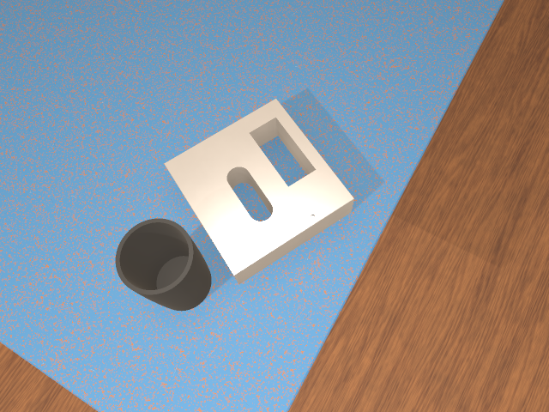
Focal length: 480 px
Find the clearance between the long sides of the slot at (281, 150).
44 mm

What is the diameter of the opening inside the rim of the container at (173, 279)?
76 mm

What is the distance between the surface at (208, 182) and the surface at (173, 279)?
138 mm

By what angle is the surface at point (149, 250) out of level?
88 deg

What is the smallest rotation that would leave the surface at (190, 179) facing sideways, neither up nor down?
90 deg

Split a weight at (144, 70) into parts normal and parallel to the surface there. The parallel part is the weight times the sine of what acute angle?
0 deg

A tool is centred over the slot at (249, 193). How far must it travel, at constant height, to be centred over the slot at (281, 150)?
75 mm

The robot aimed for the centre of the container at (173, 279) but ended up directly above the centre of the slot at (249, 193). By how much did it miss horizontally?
141 mm

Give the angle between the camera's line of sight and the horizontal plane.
68 deg

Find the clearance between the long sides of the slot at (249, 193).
31 mm

